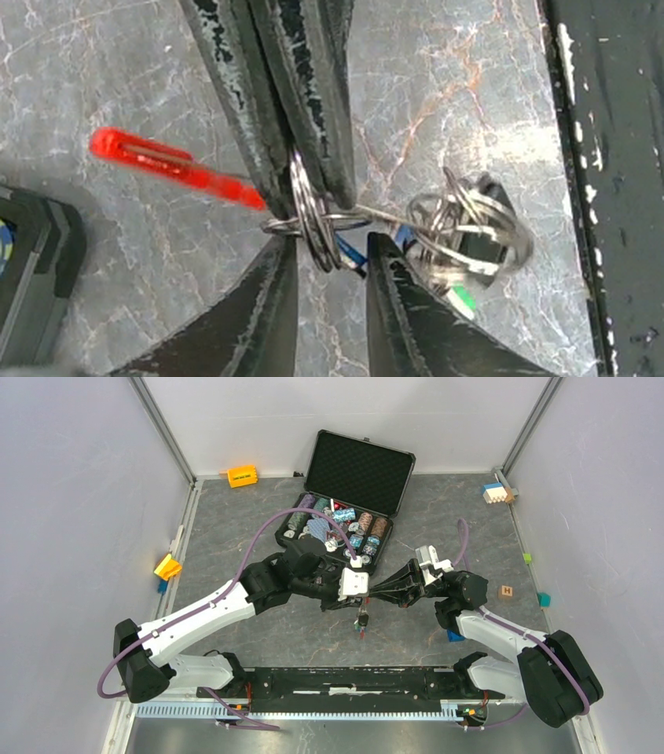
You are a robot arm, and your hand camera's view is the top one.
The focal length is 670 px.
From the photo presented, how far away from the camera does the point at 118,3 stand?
0.409m

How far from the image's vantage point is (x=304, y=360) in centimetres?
36.2

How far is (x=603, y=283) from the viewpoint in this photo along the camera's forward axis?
1.128 feet

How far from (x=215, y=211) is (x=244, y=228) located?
0.020 m

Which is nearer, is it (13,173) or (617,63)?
(617,63)

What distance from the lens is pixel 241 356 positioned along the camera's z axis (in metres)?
0.084

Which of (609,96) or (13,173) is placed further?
(13,173)

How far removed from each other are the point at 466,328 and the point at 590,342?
278 mm

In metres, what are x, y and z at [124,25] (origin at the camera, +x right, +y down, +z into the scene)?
(-0.127, -0.100, 0.407)

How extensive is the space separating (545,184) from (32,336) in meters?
0.281

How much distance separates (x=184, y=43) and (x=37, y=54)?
0.096 metres

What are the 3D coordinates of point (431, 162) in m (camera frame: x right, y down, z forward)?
(0.054, -0.014, 0.366)

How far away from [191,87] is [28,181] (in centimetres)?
11.5

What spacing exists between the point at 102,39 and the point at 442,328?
14.49 inches

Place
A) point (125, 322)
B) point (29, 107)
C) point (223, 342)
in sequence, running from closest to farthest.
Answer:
point (223, 342) → point (125, 322) → point (29, 107)

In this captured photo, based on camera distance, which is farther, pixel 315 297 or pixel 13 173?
pixel 13 173

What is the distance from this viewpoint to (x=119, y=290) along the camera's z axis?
38.3 centimetres

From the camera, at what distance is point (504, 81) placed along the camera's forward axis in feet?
1.201

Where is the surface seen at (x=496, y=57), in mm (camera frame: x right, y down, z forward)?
(91, -73, 369)

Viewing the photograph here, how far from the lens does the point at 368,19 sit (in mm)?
382

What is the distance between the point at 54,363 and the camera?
38.3cm

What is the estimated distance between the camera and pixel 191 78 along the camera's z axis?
39.5 cm

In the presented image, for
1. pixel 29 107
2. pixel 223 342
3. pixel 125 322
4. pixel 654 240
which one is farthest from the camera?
pixel 29 107
